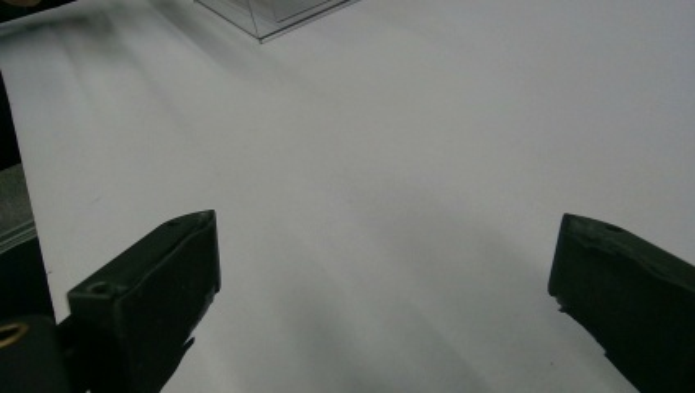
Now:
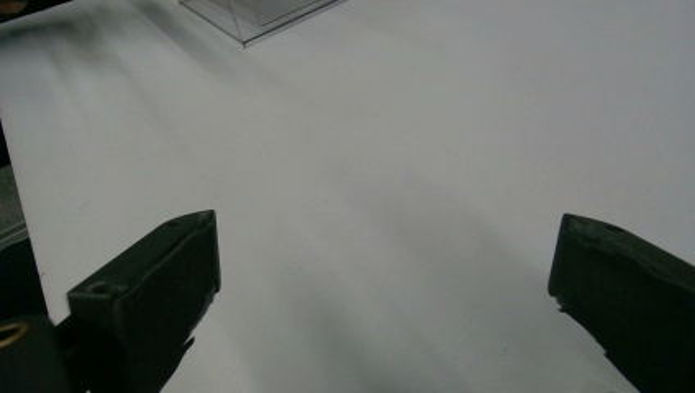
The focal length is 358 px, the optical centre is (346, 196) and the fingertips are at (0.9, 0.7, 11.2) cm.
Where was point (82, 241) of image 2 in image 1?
[91, 238]
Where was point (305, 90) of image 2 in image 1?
[323, 87]
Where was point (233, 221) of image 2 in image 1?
[238, 221]
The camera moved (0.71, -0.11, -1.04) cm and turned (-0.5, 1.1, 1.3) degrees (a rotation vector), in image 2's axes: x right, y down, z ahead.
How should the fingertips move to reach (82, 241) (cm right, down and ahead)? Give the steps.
Same point in image 1: (91, 238)
Lens distortion: small
Corrected for the turn = (91, 238) rotated by (0.5, -1.1, -1.3) degrees = (82, 241)
Shift in x = 82 - 82 = 0 px, too small to triangulate
Depth by eye ≈ 19.7 cm
Right of the camera ≈ -14.7 cm
Down from the camera ≈ 2.5 cm
From the fingertips = (right, down, depth) - fingertips = (-14.7, 2.5, 19.7) - (0.9, 0.7, 11.2) = (-15.6, 1.8, 8.5) cm
Between the fingers? no
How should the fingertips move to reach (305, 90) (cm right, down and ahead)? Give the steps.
Same point in image 1: (323, 87)
Lens distortion: small
Corrected for the turn = (323, 87) rotated by (0.5, -1.1, -1.3) degrees = (314, 84)
Shift in x = 314 - 305 = 9 px, too small to triangulate
Depth by eye ≈ 26.3 cm
Right of the camera = (x - centre x) × depth / focal length = (305 - 346) × 26.3 / 358 = -3.0 cm
Down from the camera = (y - centre y) × depth / focal length = (90 - 196) × 26.3 / 358 = -7.8 cm
From the fingertips = (right, down, depth) - fingertips = (-3.0, -7.8, 26.3) - (0.9, 0.7, 11.2) = (-3.9, -8.5, 15.1) cm
Between the fingers? no
